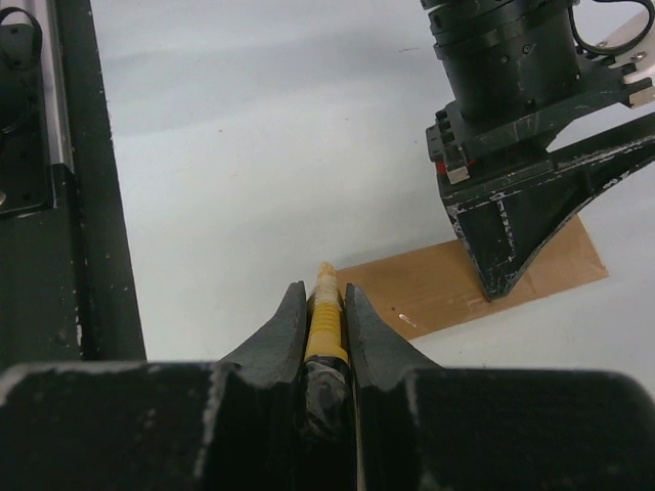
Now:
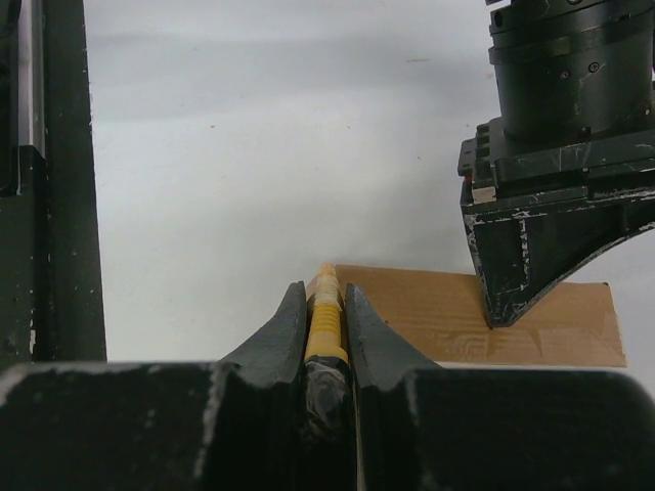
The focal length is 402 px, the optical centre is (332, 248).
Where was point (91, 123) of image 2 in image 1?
[112, 138]
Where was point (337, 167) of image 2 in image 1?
[338, 159]
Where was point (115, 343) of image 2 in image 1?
[150, 332]
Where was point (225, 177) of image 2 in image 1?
[236, 177]
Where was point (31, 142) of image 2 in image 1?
[61, 160]
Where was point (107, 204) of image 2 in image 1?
[133, 210]
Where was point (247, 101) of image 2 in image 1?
[250, 106]
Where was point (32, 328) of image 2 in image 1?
[78, 324]
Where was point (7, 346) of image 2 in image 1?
[59, 340]
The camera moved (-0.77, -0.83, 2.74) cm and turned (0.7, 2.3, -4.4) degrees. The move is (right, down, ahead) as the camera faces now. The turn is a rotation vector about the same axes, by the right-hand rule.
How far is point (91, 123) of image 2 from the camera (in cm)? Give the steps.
Same point in image 1: (112, 138)
Lens distortion: small
Corrected for the turn = (112, 138) rotated by (-0.7, -2.3, 4.4) degrees = (101, 123)
Disparity in x = 101 − 91 = 10 px
Pixels from centre = 101 − 332 = -231 px
Depth = (focal length × move right − pixels from centre × move ahead) / disparity = (402 × (-0.77) − (-231) × 2.74) / 10 = (-309.54 − (-632.94)) / 10 = 323.4 / 10 = 32.3 cm
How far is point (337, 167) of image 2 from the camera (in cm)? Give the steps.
Same point in image 1: (338, 159)
Lens distortion: small
Corrected for the turn = (338, 159) rotated by (-0.7, -2.3, 4.4) degrees = (328, 164)
Disparity in x = 328 − 337 = -9 px, too small to triangulate
Depth ≈ 35.7 cm
